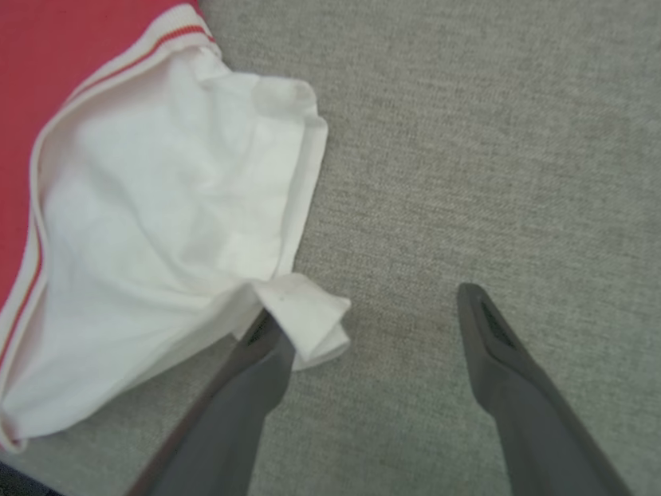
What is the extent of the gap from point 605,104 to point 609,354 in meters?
0.08

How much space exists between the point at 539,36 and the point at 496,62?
0.02 meters

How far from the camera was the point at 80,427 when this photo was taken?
0.15m

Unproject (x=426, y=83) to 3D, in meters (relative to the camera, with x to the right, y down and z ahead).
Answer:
(0.034, -0.058, 0.136)

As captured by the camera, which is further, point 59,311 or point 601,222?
point 59,311

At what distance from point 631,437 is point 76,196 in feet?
0.66

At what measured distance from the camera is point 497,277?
0.411 feet

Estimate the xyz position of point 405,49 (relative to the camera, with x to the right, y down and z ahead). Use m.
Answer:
(0.027, -0.071, 0.138)

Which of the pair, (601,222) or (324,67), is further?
(324,67)

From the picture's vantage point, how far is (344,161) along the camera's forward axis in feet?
0.46

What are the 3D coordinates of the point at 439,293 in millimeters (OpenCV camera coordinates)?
(37, 15, 128)

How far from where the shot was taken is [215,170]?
0.14 meters

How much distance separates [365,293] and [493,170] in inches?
2.38

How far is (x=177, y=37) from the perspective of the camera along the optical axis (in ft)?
0.48

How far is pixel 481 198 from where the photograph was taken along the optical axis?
129 mm

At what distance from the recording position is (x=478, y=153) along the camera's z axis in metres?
0.13

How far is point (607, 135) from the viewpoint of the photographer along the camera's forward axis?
0.404 feet

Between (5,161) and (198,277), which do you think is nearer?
(198,277)

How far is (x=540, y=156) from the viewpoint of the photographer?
12.7cm

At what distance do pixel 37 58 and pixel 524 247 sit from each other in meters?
0.20

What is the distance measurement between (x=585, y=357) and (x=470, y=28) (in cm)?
11.8
